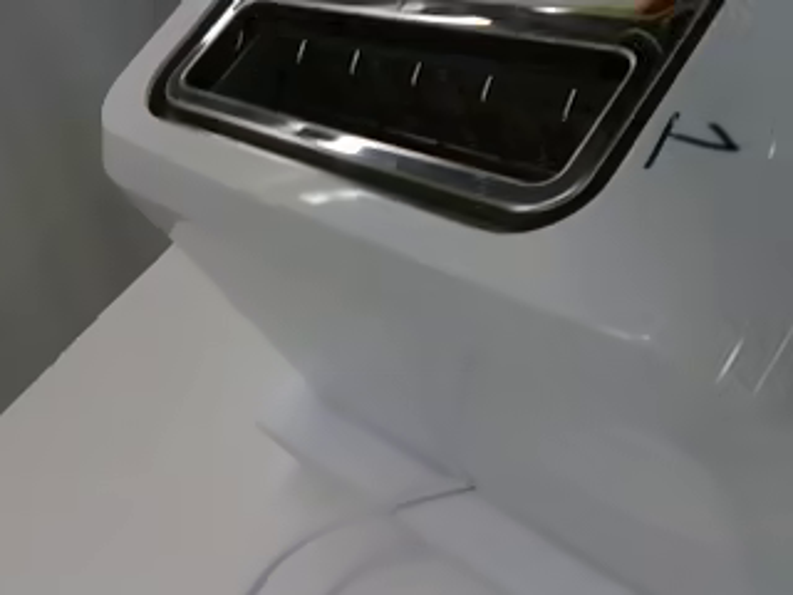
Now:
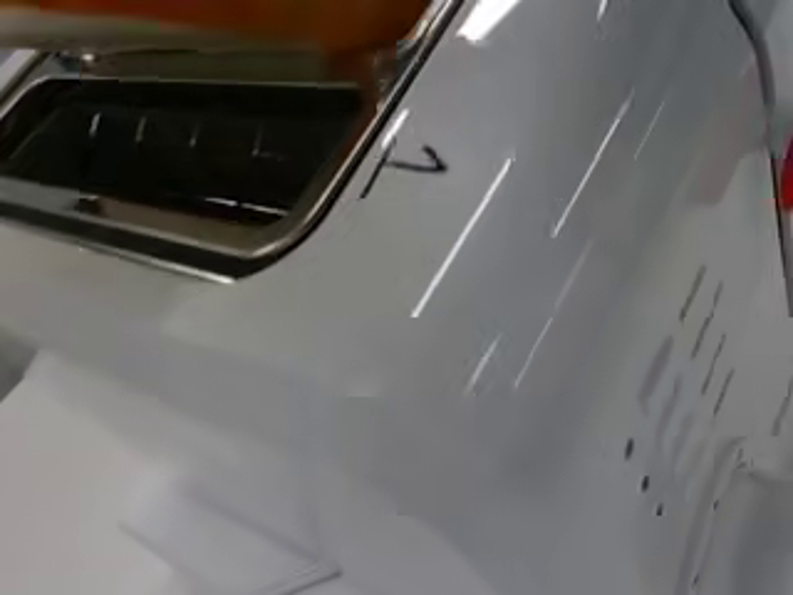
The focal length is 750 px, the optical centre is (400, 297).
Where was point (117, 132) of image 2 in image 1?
[327, 61]
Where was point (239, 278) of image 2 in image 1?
[510, 232]
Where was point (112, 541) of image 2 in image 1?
[247, 435]
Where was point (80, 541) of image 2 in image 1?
[215, 432]
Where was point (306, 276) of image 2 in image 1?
[591, 239]
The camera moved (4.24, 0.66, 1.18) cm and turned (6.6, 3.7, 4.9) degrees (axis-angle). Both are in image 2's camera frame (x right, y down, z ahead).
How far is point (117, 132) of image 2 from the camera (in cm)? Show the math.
Same point in image 1: (327, 61)
Lens distortion: small
With the camera's turn undone = (327, 61) rotated by (-6.6, -3.7, -4.9) degrees = (265, 160)
Shift in x = 265 − 117 = 148 px
Pixels from centre = 265 − 400 = -135 px
Depth = (focal length × move right − pixels from centre × move ahead) ÷ shift = (750 × 4.24 − (-135) × 1.18) ÷ 148 = (3180 − (-159.3)) ÷ 148 = 3339.3 ÷ 148 = 22.6 cm
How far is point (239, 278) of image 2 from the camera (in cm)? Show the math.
Same point in image 1: (510, 232)
Lens distortion: small
With the camera's turn undone = (510, 232) rotated by (-6.6, -3.7, -4.9) degrees = (458, 312)
Shift in x = 458 − 239 = 219 px
Pixels from centre = 458 − 400 = 58 px
Depth = (focal length × move right − pixels from centre × move ahead) ÷ shift = (750 × 4.24 − 58 × 1.18) ÷ 219 = (3180 − 68.44) ÷ 219 = 3111.56 ÷ 219 = 14.2 cm
